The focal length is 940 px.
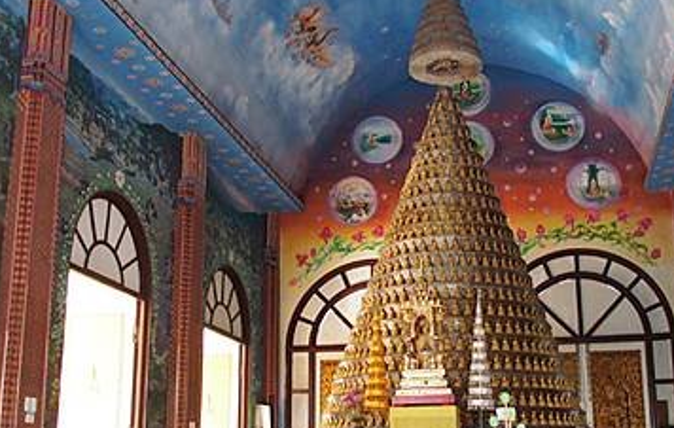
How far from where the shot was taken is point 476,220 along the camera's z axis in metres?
11.2

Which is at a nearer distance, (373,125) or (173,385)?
(173,385)

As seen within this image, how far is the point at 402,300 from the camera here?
1068 cm

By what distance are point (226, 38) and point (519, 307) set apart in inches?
215

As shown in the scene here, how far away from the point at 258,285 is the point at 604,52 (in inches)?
279

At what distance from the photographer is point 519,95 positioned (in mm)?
17035

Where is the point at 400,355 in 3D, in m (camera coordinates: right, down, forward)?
(0.70, 1.55, 10.25)

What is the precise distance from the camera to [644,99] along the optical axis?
14005mm

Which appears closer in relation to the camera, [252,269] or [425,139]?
[425,139]

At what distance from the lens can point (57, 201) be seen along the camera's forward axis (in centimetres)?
971

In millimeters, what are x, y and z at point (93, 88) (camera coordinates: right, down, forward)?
(-2923, -1509, 11356)

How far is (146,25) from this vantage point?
36.7 feet

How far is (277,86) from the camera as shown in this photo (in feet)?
48.9

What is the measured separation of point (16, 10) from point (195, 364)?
17.8 ft

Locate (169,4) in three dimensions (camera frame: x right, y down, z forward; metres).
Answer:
(-2.02, -2.51, 11.42)

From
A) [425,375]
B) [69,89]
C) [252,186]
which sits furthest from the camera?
[252,186]

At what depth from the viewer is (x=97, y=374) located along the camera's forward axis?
39.9 feet

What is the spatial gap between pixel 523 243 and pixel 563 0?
13.9ft

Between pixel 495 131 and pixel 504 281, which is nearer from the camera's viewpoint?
pixel 504 281

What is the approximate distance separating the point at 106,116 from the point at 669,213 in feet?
31.4

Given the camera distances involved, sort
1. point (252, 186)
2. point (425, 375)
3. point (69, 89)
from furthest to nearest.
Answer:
point (252, 186), point (69, 89), point (425, 375)

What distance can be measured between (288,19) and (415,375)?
694 cm

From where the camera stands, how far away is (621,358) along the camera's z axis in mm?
15634
